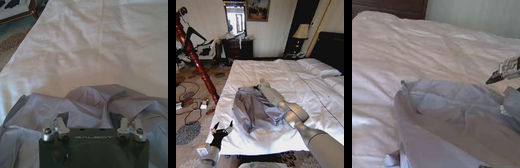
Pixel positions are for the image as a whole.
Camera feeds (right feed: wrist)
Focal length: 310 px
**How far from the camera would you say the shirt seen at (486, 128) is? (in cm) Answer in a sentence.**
The shirt seen at (486, 128) appears at a camera distance of 65 cm.

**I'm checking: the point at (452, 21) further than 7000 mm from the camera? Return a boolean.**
False

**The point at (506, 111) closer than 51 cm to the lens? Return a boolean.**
False

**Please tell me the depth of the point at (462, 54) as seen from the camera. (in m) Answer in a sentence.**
Seen from the camera, the point at (462, 54) lies at a depth of 1.25 m.

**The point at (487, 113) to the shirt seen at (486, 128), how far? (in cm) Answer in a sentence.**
The actual distance between the point at (487, 113) and the shirt seen at (486, 128) is close to 6 cm.

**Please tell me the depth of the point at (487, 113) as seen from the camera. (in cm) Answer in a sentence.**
In camera coordinates, the point at (487, 113) has a depth of 70 cm.

